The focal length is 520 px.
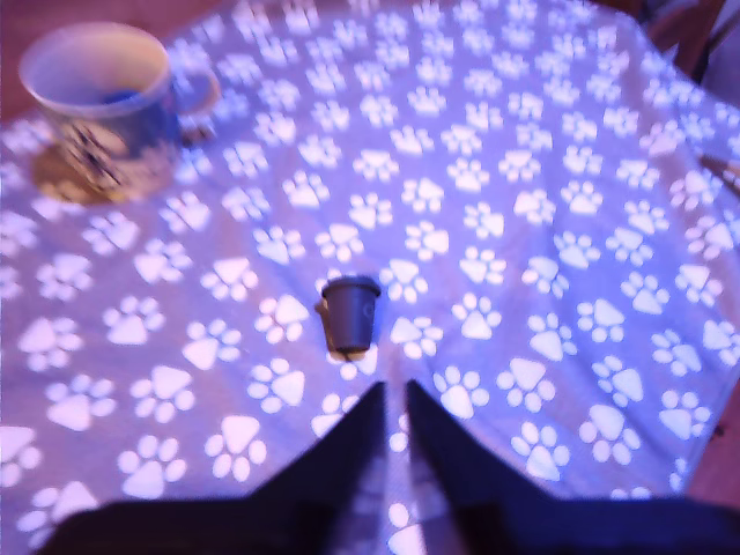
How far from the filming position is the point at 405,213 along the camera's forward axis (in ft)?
1.232

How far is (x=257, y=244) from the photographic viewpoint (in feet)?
1.136

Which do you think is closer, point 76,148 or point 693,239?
point 76,148

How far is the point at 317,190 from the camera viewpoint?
1.240 ft

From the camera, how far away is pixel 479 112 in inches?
17.43

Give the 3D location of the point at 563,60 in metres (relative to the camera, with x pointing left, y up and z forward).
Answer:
(-0.180, 0.209, 0.496)

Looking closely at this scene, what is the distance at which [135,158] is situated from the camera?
33.1cm

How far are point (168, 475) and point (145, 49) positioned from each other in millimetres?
261

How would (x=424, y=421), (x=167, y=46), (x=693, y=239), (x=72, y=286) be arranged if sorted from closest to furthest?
(x=424, y=421), (x=72, y=286), (x=693, y=239), (x=167, y=46)

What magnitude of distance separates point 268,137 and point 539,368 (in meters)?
0.258

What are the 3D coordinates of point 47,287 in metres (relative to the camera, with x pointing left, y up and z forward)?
(0.195, -0.003, 0.315)

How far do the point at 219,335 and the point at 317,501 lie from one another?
0.245 metres

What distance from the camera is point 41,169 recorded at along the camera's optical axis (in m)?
0.361

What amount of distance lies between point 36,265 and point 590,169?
0.400m

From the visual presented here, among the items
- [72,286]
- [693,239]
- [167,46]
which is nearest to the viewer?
[72,286]

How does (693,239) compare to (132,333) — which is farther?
(693,239)

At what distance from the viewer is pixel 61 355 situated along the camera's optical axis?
0.293m

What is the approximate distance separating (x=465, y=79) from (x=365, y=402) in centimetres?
31.3

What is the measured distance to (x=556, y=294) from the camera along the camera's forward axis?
1.136ft

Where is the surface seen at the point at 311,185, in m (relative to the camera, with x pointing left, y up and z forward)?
(0.045, 0.070, 0.379)

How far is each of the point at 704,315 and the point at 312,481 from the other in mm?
360

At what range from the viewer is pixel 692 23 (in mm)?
776

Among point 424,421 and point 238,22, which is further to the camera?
point 238,22
